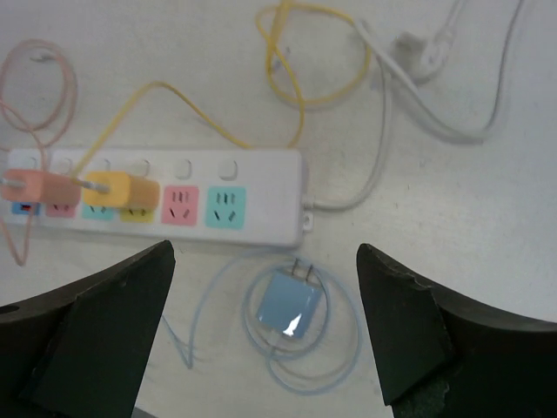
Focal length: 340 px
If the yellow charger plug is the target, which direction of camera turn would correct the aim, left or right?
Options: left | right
left
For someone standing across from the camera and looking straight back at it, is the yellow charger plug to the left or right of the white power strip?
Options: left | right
right
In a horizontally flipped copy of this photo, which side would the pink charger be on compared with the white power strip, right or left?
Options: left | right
right
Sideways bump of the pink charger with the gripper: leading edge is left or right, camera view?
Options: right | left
left
